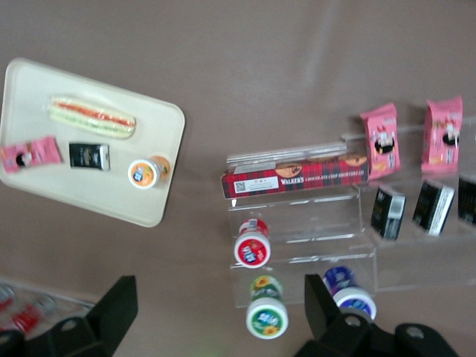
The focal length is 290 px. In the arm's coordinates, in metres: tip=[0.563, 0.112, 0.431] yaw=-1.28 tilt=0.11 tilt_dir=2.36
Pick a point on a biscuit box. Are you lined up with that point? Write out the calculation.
Biscuit box: at (263, 178)
Where the gripper would land: (254, 176)
Offset right in the image ≈ 0.015 m
Offset up in the image ≈ -0.003 m
Image right, in the arm's axes = (cos(yaw), sin(yaw)) = (cos(-1.28), sin(-1.28)) = (0.287, -0.958)
Image up, in the arm's axes = (-sin(yaw), cos(yaw)) = (0.958, 0.287)
Move = offset right · image right + offset up · image up = 0.015 · (0.287, -0.958) + (-0.003) · (0.958, 0.287) = (0.001, -0.015) m
Goal = tip + move = (0.563, 0.112) + (0.001, -0.015) = (0.564, 0.097) m
Distance to move = √(0.001² + (-0.015)²) = 0.015 m
Lined up (within 0.02 m)? 0.015 < 0.02, so yes
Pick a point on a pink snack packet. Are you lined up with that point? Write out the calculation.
Pink snack packet: at (381, 120)
Where the gripper would land: (254, 176)
Offset right in the image ≈ 0.215 m
Offset up in the image ≈ 0.086 m
Image right, in the arm's axes = (cos(yaw), sin(yaw)) = (cos(-1.28), sin(-1.28)) = (0.287, -0.958)
Image up, in the arm's axes = (-sin(yaw), cos(yaw)) = (0.958, 0.287)
Move = offset right · image right + offset up · image up = 0.215 · (0.287, -0.958) + 0.086 · (0.958, 0.287) = (0.144, -0.181) m
Goal = tip + move = (0.563, 0.112) + (0.144, -0.181) = (0.707, -0.069) m
Distance to move = √(0.144² + (-0.181)²) = 0.231 m
Lined up (within 0.02 m)? 0.231 ≥ 0.02, so no
